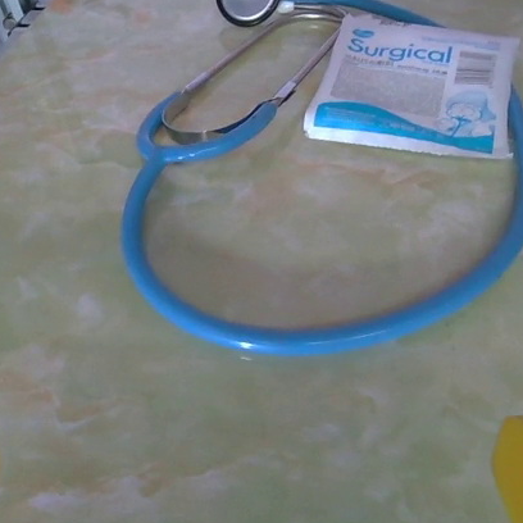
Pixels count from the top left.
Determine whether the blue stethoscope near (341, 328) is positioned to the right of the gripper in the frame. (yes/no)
Yes
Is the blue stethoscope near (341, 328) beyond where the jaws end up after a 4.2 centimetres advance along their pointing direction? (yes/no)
Yes
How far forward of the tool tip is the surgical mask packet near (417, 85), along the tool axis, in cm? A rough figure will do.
Roughly 21 centimetres ahead of the tips.
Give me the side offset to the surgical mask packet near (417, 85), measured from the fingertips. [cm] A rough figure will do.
About 9 centimetres to the right.
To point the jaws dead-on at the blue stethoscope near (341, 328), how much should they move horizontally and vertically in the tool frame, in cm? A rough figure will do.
It's 3 centimetres to the right and 4 centimetres down in the gripper's frame.
